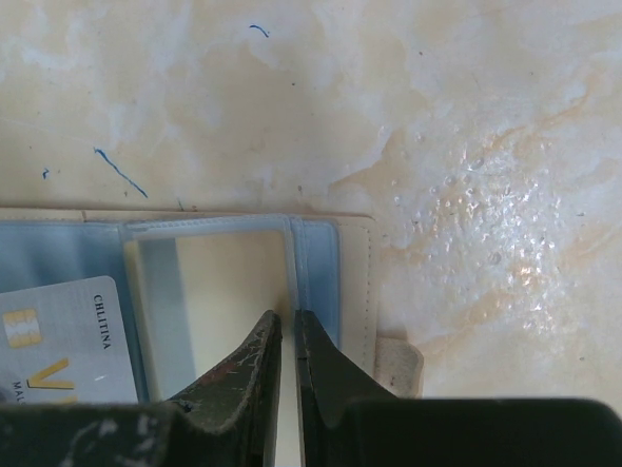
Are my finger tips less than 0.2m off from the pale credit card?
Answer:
Yes.
